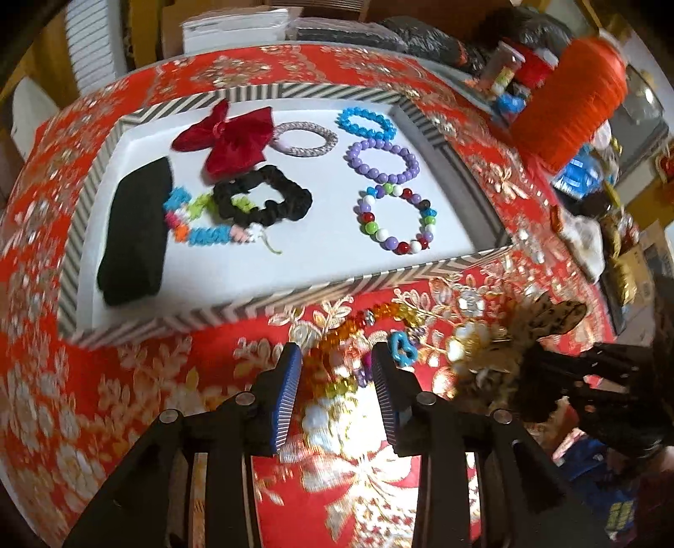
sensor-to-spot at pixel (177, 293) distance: 142 millimetres
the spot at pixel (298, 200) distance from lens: 181 millimetres
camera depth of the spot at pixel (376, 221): 194 millimetres
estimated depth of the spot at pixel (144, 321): 100 millimetres
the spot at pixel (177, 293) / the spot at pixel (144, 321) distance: 44 millimetres
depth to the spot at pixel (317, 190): 195 millimetres
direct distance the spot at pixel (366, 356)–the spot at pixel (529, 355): 139 millimetres
